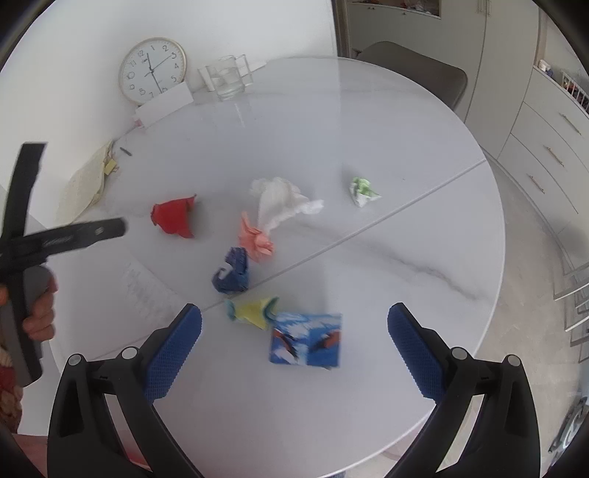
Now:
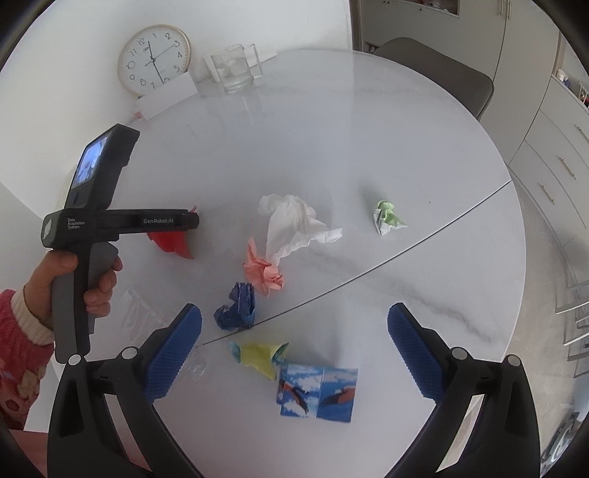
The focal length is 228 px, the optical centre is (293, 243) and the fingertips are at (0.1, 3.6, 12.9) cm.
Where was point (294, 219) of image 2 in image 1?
[281, 197]
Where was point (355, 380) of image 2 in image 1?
[340, 324]
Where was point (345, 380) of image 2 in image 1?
[330, 325]
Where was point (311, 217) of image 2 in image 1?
[296, 193]
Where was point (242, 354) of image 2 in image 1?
[236, 309]
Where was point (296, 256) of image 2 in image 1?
[284, 228]
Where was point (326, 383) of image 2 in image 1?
[313, 329]
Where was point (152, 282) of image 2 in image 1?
[156, 258]
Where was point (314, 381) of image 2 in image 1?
[302, 328]
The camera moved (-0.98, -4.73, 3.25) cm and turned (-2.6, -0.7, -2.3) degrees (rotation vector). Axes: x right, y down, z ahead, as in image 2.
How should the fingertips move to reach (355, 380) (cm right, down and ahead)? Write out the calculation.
Match in image 1: (340, 324)
Lens distortion: too large to triangulate
Depth ≈ 15.3 cm
Right of the camera ≈ 4.9 cm
Down from the camera ≈ 10.9 cm
From the fingertips = (right, down, depth) − fingertips = (4.9, 10.9, 15.3) − (0.1, 3.6, 12.9) = (4.8, 7.3, 2.4) cm
Is that point where the fingertips would close? no
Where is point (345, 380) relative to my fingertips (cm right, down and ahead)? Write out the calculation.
Match in image 1: (330, 325)
Lens distortion: too large to triangulate
Depth ≈ 15.5 cm
Right of the camera ≈ 4.1 cm
Down from the camera ≈ 11.0 cm
From the fingertips = (right, down, depth) − fingertips = (4.1, 11.0, 15.5) − (0.1, 3.6, 12.9) = (4.0, 7.4, 2.6) cm
Is that point where the fingertips would close? no
